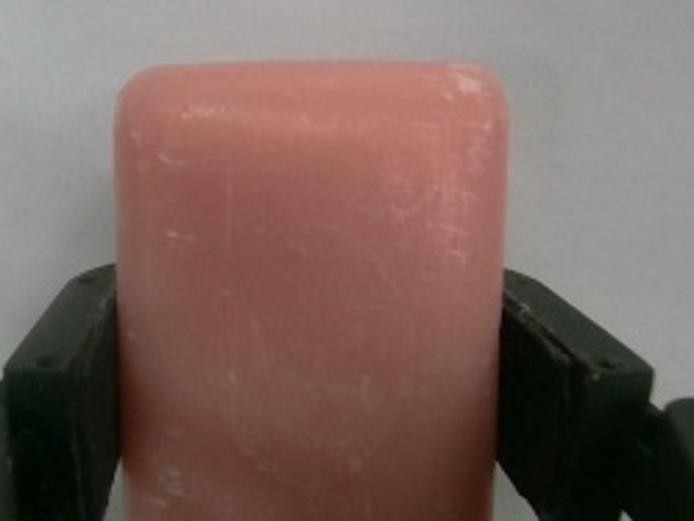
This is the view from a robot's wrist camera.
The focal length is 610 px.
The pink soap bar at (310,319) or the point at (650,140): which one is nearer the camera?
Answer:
pink soap bar at (310,319)
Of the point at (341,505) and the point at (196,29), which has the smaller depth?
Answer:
point at (341,505)
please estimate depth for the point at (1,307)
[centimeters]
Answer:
10.0
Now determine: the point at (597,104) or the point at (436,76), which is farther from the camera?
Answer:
point at (597,104)
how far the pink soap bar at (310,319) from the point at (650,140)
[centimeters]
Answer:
7.4
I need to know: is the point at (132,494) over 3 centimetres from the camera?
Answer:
Yep.
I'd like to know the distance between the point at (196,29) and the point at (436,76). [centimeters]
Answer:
5.0
